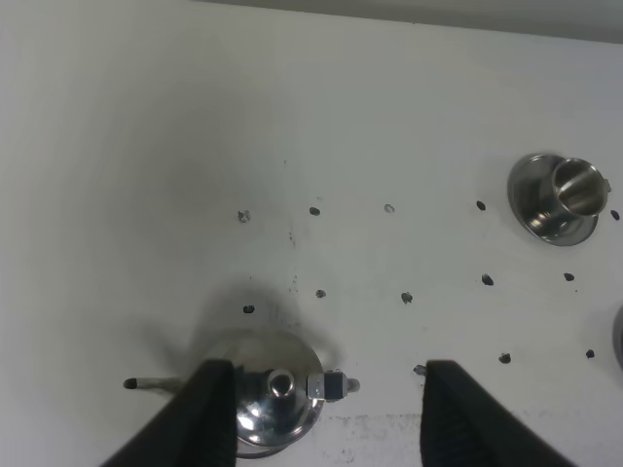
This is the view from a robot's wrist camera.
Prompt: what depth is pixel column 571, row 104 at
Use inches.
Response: 24.6 in

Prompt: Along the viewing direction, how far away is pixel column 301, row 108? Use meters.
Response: 0.551 m

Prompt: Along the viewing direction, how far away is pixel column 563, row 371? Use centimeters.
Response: 51.2 cm

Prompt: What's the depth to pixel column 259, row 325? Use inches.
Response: 18.4 in

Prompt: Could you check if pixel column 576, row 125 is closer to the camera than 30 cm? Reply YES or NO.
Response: NO

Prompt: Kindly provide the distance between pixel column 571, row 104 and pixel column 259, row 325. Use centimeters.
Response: 40.7 cm

